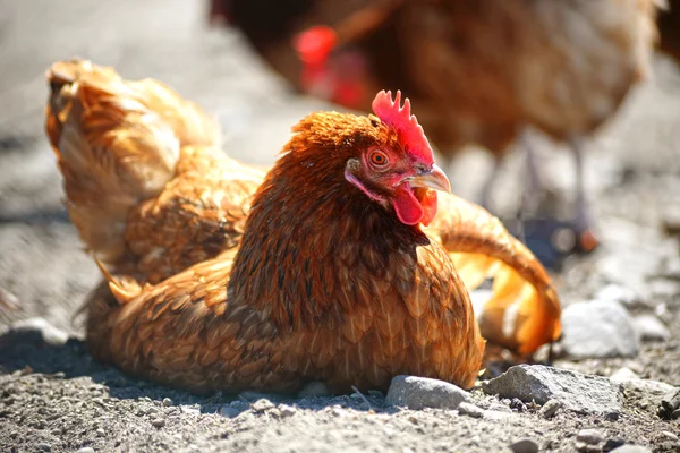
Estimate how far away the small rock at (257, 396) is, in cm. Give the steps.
Edge pixels: (238, 396), (276, 396)
Real size ≈ 13.0 cm
Apparent size = 276 - 238 = 38 px
Focal length ≈ 800 px
Depth = focal length · real size / apparent size = 800 · 13.0 / 38 = 273.7 cm
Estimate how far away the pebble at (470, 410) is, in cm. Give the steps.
Edge pixels: (457, 407), (484, 413)
Real size ≈ 9.3 cm
Apparent size = √((484 - 457)² + (413 - 407)²) = 28 px
Depth = focal length · real size / apparent size = 800 · 9.3 / 28 = 265.7 cm
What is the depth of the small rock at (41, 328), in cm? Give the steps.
Edge pixels: (15, 321), (67, 341)
Real size ≈ 26.1 cm
Apparent size = √((67 - 15)² + (341 - 321)²) = 56 px
Depth = focal length · real size / apparent size = 800 · 26.1 / 56 = 372.9 cm
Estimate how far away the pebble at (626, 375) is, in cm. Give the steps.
Edge pixels: (609, 378), (637, 374)
Real size ≈ 11.8 cm
Apparent size = √((637 - 609)² + (378 - 374)²) = 28 px
Depth = focal length · real size / apparent size = 800 · 11.8 / 28 = 337.1 cm
